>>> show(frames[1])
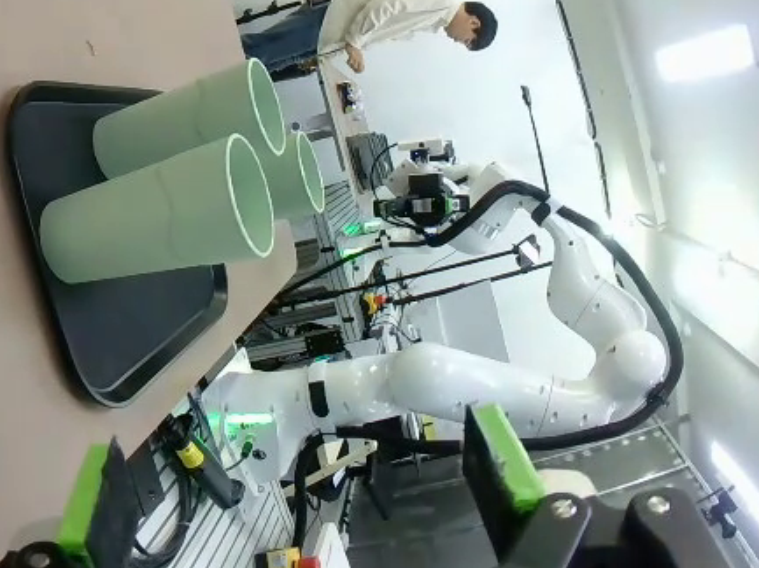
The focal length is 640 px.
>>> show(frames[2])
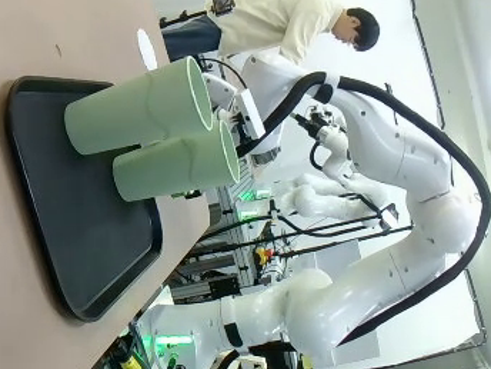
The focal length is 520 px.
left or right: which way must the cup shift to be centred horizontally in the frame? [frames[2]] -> Right.
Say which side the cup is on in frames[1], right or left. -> Left.
